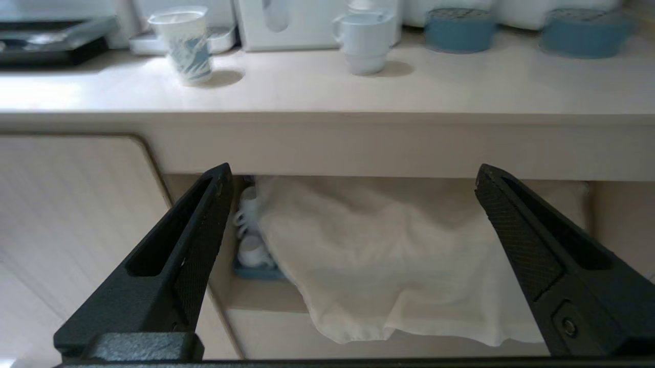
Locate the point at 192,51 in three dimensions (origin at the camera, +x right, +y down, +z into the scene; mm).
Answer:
(-189, -192, 468)

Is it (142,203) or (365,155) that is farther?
(142,203)

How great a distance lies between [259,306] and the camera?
29.87 inches

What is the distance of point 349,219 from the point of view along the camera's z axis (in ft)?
2.363

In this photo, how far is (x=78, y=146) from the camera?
0.472 metres

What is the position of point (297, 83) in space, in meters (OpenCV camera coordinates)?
(-0.044, -0.152, 0.489)

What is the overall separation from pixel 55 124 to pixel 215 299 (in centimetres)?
44.4

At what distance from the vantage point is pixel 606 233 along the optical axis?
663 mm

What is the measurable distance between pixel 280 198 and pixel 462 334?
0.495m

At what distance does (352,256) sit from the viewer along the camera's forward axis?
2.383 feet

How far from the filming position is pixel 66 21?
0.620 metres

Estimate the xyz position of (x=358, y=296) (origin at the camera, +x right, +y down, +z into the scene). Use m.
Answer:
(0.072, 0.248, 0.750)

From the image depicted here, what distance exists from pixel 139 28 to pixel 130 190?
0.367 metres

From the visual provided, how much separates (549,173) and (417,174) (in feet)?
0.582

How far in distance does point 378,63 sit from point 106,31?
51.1cm

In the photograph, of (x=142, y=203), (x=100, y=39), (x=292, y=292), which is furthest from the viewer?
(x=292, y=292)

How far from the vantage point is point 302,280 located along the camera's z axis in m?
0.723

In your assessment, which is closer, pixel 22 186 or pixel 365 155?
pixel 365 155

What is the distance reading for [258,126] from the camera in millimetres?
437

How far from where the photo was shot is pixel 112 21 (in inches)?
24.86

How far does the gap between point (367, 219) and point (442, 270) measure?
19.6cm

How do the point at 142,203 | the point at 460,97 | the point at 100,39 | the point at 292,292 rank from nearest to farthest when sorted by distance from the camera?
the point at 460,97
the point at 142,203
the point at 100,39
the point at 292,292
